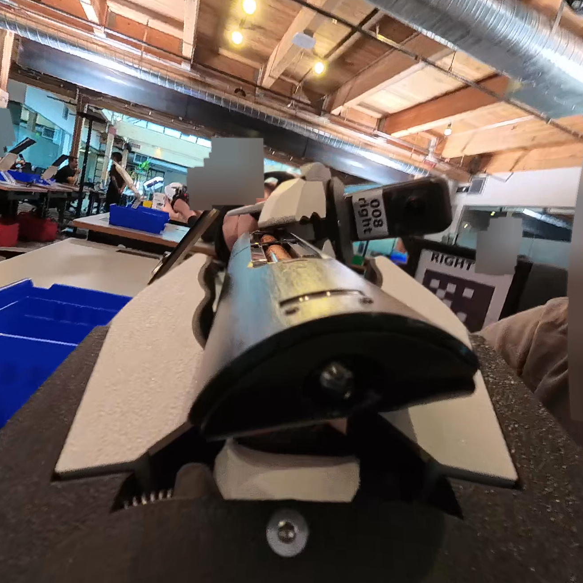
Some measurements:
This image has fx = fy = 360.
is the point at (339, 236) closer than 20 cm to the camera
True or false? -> false
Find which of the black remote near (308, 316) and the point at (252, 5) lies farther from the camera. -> the point at (252, 5)
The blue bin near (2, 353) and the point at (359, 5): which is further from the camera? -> the point at (359, 5)
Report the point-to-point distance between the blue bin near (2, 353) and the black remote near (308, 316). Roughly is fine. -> around 39 cm
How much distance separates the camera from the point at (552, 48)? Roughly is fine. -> around 258 cm
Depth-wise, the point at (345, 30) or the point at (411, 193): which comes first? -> the point at (411, 193)
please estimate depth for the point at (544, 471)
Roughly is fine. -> around 6 cm
